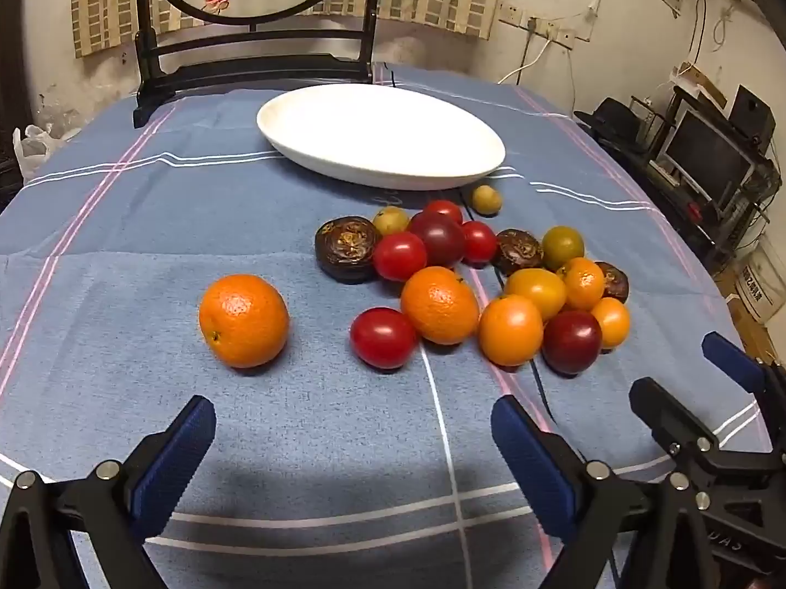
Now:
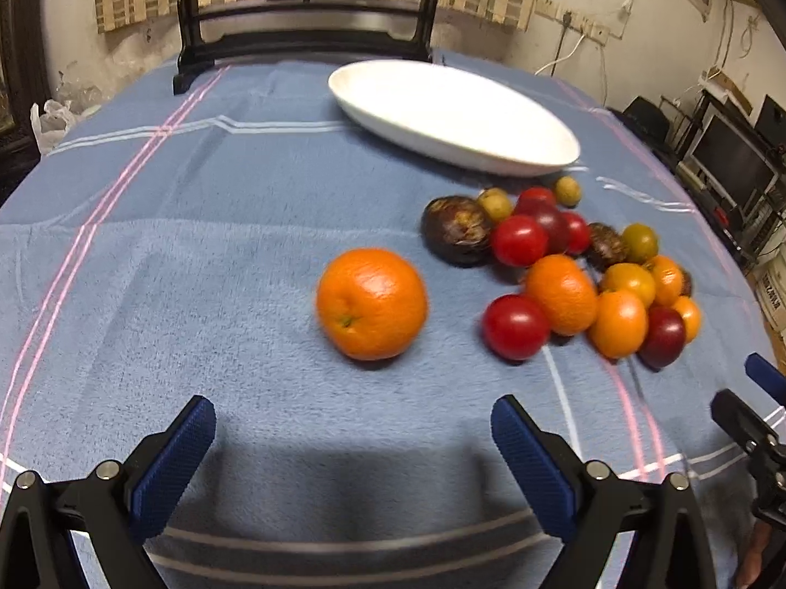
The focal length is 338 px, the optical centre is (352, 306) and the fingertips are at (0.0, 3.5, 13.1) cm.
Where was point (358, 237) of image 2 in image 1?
[257, 261]
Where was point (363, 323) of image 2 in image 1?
[224, 337]
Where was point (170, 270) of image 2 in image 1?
[109, 295]
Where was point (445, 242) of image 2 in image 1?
[330, 262]
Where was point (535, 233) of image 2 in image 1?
[414, 247]
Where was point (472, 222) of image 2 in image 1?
[355, 241]
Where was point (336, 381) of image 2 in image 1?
[219, 385]
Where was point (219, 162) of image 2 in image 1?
[159, 196]
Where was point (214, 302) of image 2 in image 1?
[137, 321]
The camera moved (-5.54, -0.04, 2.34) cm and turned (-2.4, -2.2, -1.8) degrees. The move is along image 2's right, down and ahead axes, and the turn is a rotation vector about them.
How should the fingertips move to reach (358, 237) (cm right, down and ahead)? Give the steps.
Same point in image 1: (257, 261)
Lens distortion: small
With the camera's turn undone = (257, 261) rotated by (2.4, 2.2, 1.8) degrees = (272, 244)
Disparity in x = 272 − 358 = -86 px
Pixels from centre = 272 − 352 = -80 px
Depth = (focal length × move right − pixels from centre × move ahead) ÷ disparity = (338 × (-5.54) − (-80) × 2.34) ÷ (-86) = (-1872.52 − (-187.2)) ÷ (-86) = -1685.32 ÷ (-86) = 19.6 cm
Right of the camera = (x − centre x) × depth ÷ focal length = (358 − 352) × 19.6 ÷ 338 = 0.3 cm
Down from the camera = (y − centre y) × depth ÷ focal length = (237 − 306) × 19.6 ÷ 338 = -4.0 cm
Offset = (right, down, depth) − fingertips = (0.3, -4.0, 19.6) − (0.0, 3.5, 13.1) = (0.3, -7.5, 6.5) cm
If I closed now, would that point be between the fingertips? no
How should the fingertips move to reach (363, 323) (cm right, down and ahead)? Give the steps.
Same point in image 1: (224, 337)
Lens distortion: small
With the camera's turn undone = (224, 337) rotated by (2.4, 2.2, 1.8) degrees = (238, 319)
Disparity in x = 238 − 363 = -125 px
Pixels from centre = 238 − 352 = -114 px
Depth = (focal length × move right − pixels from centre × move ahead) ÷ disparity = (338 × (-5.54) − (-114) × 2.34) ÷ (-125) = (-1872.52 − (-266.76)) ÷ (-125) = -1605.76 ÷ (-125) = 12.8 cm
Right of the camera = (x − centre x) × depth ÷ focal length = (363 − 352) × 12.8 ÷ 338 = 0.4 cm
Down from the camera = (y − centre y) × depth ÷ focal length = (323 − 306) × 12.8 ÷ 338 = 0.6 cm
Offset = (right, down, depth) − fingertips = (0.4, 0.6, 12.8) − (0.0, 3.5, 13.1) = (0.4, -2.9, -0.3) cm
If I closed now, would that point be between the fingertips? no
